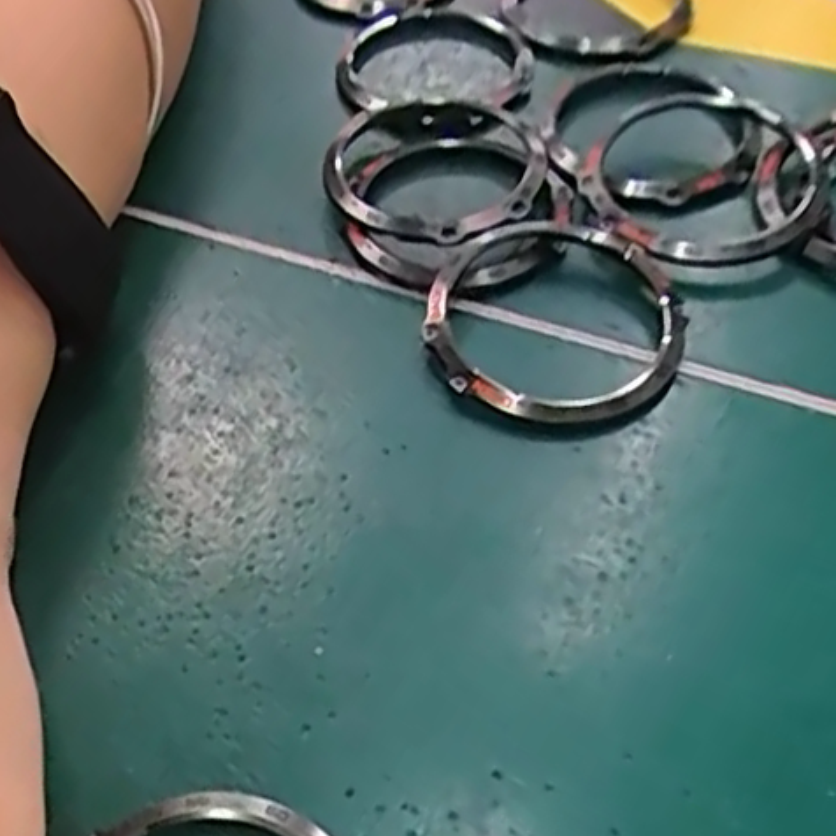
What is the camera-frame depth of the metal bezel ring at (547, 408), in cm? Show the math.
Opposite edges: (422, 323), (688, 323)
Physical size parallel to the image plane ≈ 5.0 cm
Size in the image = 688 - 422 = 266 px
Focal length ≈ 1040 px
Depth = focal length × physical size / size in the image = 1040 × 5.0 / 266 = 19.5 cm
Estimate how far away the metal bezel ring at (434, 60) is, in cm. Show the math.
Opposite edges: (336, 65), (534, 60)
Physical size parallel to the image plane ≈ 4.9 cm
Size in the image = √((534 - 336)² + (65 - 60)²) = 198 px
Depth = focal length × physical size / size in the image = 1040 × 4.9 / 198 = 25.7 cm
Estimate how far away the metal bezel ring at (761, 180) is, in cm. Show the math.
Opposite edges: (577, 180), (827, 180)
Physical size parallel to the image plane ≈ 5.1 cm
Size in the image = 827 - 577 = 250 px
Depth = focal length × physical size / size in the image = 1040 × 5.1 / 250 = 21.2 cm
